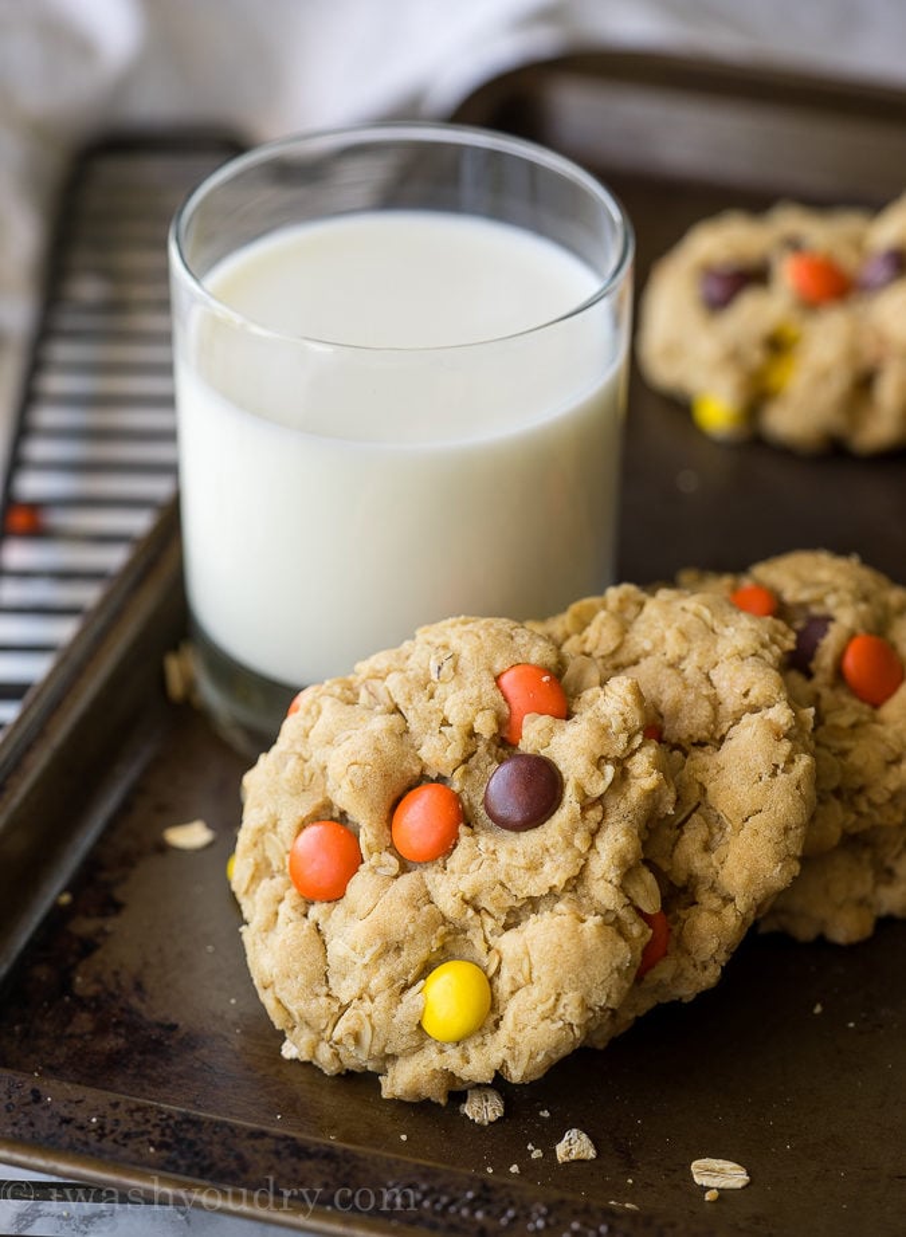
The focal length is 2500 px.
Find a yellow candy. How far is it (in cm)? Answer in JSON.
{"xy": [455, 1001], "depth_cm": 37.1}
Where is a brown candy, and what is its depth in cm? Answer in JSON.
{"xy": [524, 792], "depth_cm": 37.4}
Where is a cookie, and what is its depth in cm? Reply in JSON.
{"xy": [462, 880], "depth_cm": 37.5}
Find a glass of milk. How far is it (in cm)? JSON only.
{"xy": [391, 397], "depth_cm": 40.8}
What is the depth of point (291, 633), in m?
0.44
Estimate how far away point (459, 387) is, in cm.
40.8
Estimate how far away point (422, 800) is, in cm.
37.9
